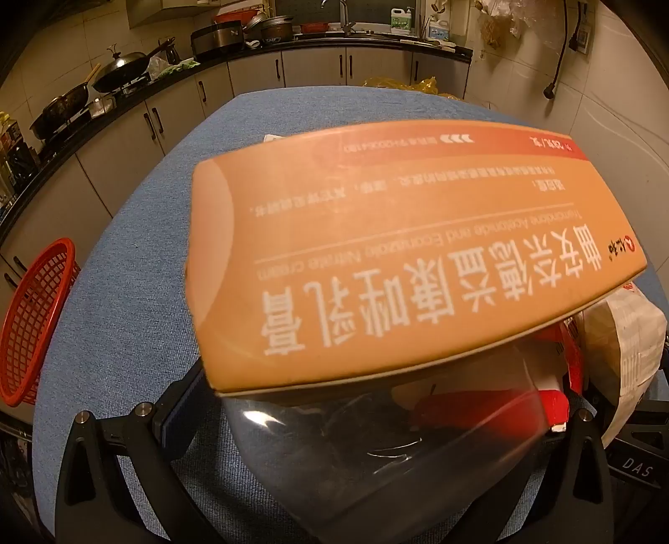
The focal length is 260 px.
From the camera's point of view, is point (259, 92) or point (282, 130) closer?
point (282, 130)

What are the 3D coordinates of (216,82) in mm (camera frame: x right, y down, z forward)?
(-665, -1117, 1029)

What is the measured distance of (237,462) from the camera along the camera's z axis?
7.2cm

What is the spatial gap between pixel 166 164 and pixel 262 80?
4.734 feet

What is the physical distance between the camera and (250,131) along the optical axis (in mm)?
223

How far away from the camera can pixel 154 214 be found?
150 millimetres

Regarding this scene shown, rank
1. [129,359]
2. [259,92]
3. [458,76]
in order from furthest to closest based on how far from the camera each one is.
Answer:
[458,76]
[259,92]
[129,359]

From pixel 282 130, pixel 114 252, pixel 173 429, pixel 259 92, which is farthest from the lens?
pixel 259 92

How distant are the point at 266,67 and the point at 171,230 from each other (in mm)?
1532

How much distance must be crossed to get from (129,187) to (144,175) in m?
0.095

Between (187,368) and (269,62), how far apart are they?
5.297ft

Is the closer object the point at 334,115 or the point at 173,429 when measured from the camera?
the point at 173,429

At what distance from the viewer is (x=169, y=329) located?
3.91 inches

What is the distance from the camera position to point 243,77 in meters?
1.117

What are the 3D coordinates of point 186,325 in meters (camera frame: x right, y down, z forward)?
(-0.066, 0.021, 0.101)

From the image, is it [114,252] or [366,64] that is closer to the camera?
[114,252]

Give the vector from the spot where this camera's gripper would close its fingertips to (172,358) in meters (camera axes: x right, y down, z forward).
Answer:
(-0.070, 0.000, -0.039)

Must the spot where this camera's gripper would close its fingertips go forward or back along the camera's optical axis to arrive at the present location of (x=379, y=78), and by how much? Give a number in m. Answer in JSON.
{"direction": "forward", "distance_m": 0.488}

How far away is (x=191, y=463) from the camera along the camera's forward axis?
69 millimetres

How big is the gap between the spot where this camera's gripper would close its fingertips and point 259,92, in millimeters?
423

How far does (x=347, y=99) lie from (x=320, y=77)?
1226mm

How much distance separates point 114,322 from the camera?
99mm

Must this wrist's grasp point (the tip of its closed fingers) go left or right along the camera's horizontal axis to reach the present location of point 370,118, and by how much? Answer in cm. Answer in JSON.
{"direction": "right", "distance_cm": 4.0}

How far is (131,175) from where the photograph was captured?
69.4 centimetres

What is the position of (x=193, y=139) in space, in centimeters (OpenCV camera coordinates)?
(-15.7, -15.6, 22.7)

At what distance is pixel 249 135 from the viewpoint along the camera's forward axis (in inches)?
8.52

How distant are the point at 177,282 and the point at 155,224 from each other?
0.210ft
